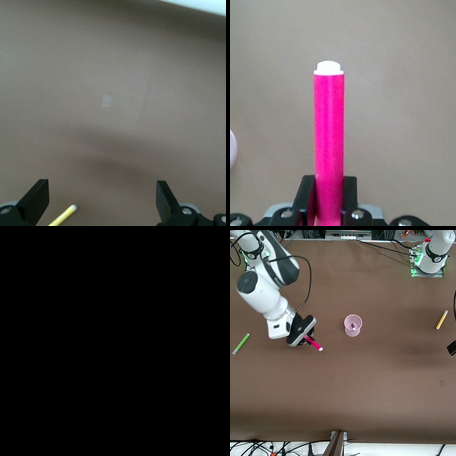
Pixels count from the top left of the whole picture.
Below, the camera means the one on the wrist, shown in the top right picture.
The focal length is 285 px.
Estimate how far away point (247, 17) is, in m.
0.469
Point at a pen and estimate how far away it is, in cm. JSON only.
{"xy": [329, 142], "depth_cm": 13.8}
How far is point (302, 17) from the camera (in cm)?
45.8
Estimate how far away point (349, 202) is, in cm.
13.0
